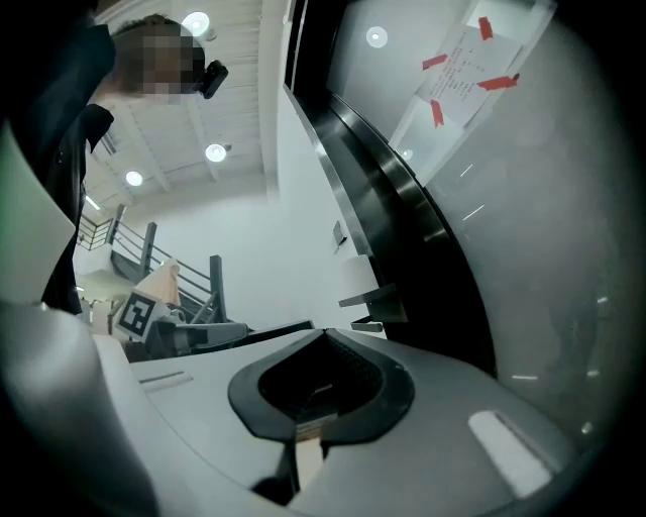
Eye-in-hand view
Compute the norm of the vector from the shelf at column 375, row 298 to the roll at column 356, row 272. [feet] roughly 0.3 feet
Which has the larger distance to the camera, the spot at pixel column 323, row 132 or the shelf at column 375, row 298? the spot at pixel column 323, row 132
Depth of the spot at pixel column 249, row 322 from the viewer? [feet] roughly 10.0 feet
